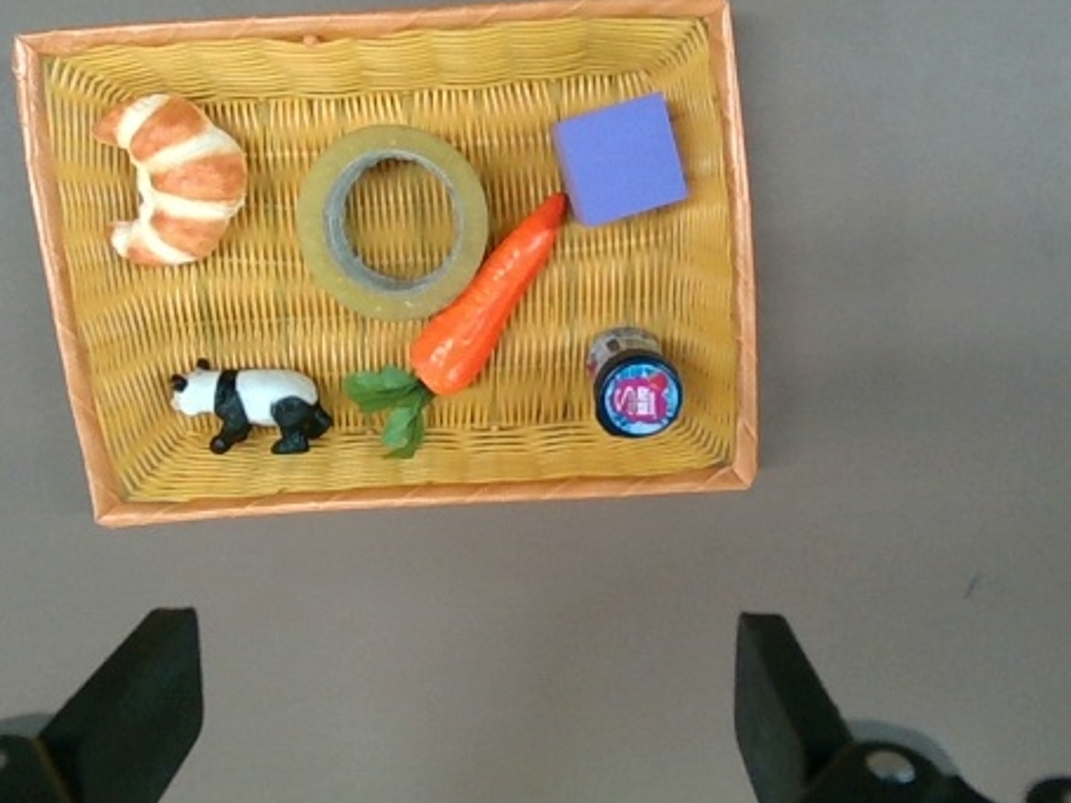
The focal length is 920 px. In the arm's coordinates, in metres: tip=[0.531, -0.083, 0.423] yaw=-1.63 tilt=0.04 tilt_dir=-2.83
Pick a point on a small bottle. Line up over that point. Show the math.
Small bottle: pixel (636, 385)
Going straight down, the gripper lands at: (498, 341)
Error right in the image ~ 0.076 m
Error up in the image ~ -0.017 m
Image right, in the arm's axes = (cos(yaw), sin(yaw)) = (cos(-1.63), sin(-1.63)) = (-0.059, -0.998)
Image up, in the arm's axes = (-sin(yaw), cos(yaw)) = (0.998, -0.059)
Move = error right * image right + error up * image up = 0.076 * (-0.059, -0.998) + (-0.017) * (0.998, -0.059) = (-0.021, -0.075) m
Target = tip + move = (0.531, -0.083) + (-0.021, -0.075) = (0.510, -0.158) m
Distance to move = sqrt((-0.021)**2 + (-0.075)**2) = 0.078 m
Already lined up (within 0.02 m)? 0.078 >= 0.02, so no
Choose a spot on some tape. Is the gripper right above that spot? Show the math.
Tape: pixel (389, 300)
Going straight down, the gripper lands at: (498, 341)
Error right in the image ~ -0.062 m
Error up in the image ~ 0.029 m
Image right, in the arm's axes = (cos(yaw), sin(yaw)) = (cos(-1.63), sin(-1.63)) = (-0.059, -0.998)
Image up, in the arm's axes = (-sin(yaw), cos(yaw)) = (0.998, -0.059)
Move = error right * image right + error up * image up = -0.062 * (-0.059, -0.998) + 0.029 * (0.998, -0.059) = (0.033, 0.060) m
Target = tip + move = (0.531, -0.083) + (0.033, 0.060) = (0.564, -0.023) m
Distance to move = sqrt(0.033**2 + 0.060**2) = 0.068 m
Lined up (within 0.02 m)? 0.068 >= 0.02, so no
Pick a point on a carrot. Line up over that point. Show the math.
Carrot: pixel (453, 349)
Going straight down, the gripper lands at: (498, 341)
Error right in the image ~ -0.027 m
Error up in the image ~ -0.002 m
Image right, in the arm's axes = (cos(yaw), sin(yaw)) = (cos(-1.63), sin(-1.63)) = (-0.059, -0.998)
Image up, in the arm's axes = (-sin(yaw), cos(yaw)) = (0.998, -0.059)
Move = error right * image right + error up * image up = -0.027 * (-0.059, -0.998) + (-0.002) * (0.998, -0.059) = (0.000, 0.027) m
Target = tip + move = (0.531, -0.083) + (0.000, 0.027) = (0.531, -0.056) m
Distance to move = sqrt(0.000**2 + 0.027**2) = 0.027 m
Already lined up (within 0.02 m)? 0.027 >= 0.02, so no
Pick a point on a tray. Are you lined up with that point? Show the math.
Tray: pixel (479, 76)
Going straight down, the gripper lands at: (498, 341)
Error right in the image ~ -0.008 m
Error up in the image ~ 0.160 m
Image right, in the arm's axes = (cos(yaw), sin(yaw)) = (cos(-1.63), sin(-1.63)) = (-0.059, -0.998)
Image up, in the arm's axes = (-sin(yaw), cos(yaw)) = (0.998, -0.059)
Move = error right * image right + error up * image up = -0.008 * (-0.059, -0.998) + 0.160 * (0.998, -0.059) = (0.160, -0.001) m
Target = tip + move = (0.531, -0.083) + (0.160, -0.001) = (0.691, -0.084) m
Distance to move = sqrt(0.160**2 + (-0.001)**2) = 0.160 m
Lined up (within 0.02 m)? 0.160 >= 0.02, so no
